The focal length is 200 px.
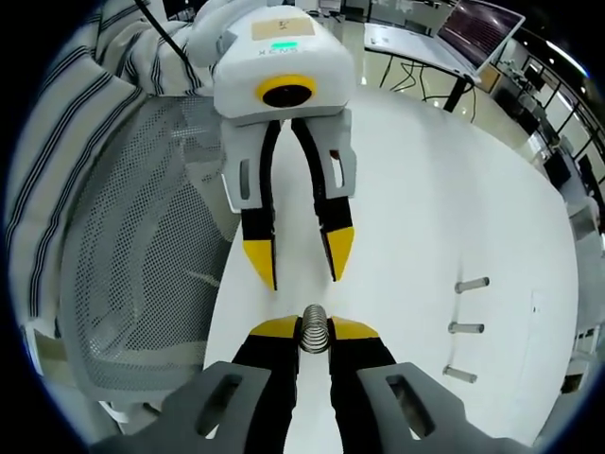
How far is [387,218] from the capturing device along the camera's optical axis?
253 millimetres

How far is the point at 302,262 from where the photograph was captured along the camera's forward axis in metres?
0.23

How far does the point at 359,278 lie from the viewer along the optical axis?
0.737ft

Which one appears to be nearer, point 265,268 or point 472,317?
point 265,268

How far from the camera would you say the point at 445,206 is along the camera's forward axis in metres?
0.26

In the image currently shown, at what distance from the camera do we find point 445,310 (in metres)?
0.21

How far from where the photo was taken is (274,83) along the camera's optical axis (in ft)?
0.21

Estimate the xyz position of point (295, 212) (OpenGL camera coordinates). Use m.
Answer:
(-0.019, 0.024, -0.255)

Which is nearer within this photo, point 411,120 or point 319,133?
point 319,133

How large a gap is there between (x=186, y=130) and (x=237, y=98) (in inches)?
7.49

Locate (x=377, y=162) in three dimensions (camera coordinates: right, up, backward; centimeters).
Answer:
(10.5, 10.8, -28.8)

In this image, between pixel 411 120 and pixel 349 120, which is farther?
pixel 411 120

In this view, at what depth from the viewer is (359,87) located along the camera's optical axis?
0.38 metres

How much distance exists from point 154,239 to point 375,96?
497 millimetres

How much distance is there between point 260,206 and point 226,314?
151 mm

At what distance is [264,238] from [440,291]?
229 mm

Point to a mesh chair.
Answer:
[143,246]

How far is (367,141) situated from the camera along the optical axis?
1.003ft
